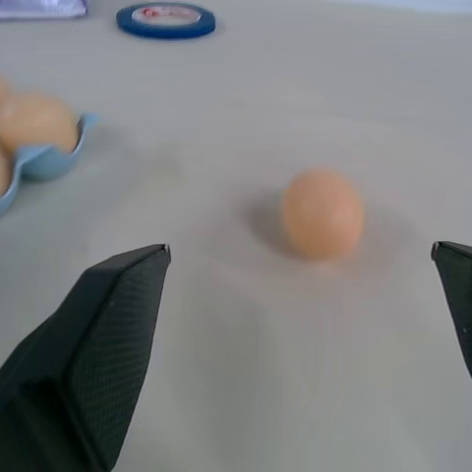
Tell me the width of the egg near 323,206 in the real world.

Roughly 38 mm.

